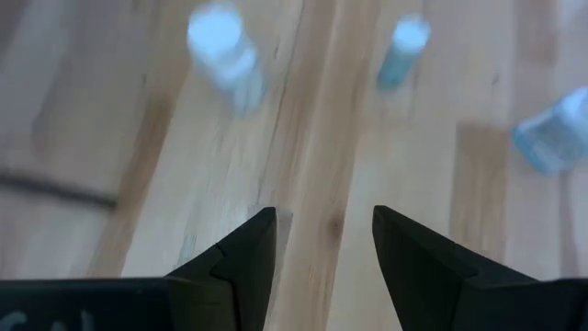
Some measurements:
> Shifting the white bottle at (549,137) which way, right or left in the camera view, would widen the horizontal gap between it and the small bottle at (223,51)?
right
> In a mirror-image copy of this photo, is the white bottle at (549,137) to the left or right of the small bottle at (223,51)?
left
